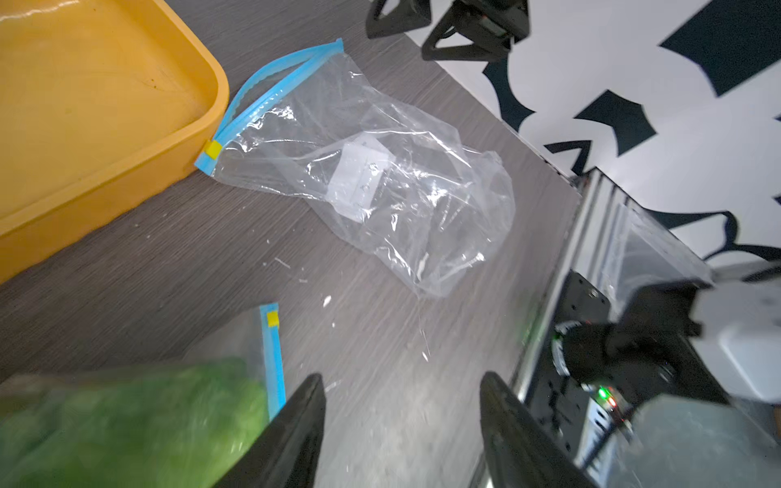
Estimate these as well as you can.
The bag at column 323, row 141 is the target; the vertical direction the blue zip strip at column 313, row 56 needs to travel in the image is down.
Which way the bag at column 323, row 141 moves to reach the yellow tray at column 115, row 83, left or right in the image: left.
If the yellow tray at column 115, row 83 were picked up and set down at the blue zip strip at column 313, row 56, it would have traveled across the image to the right.
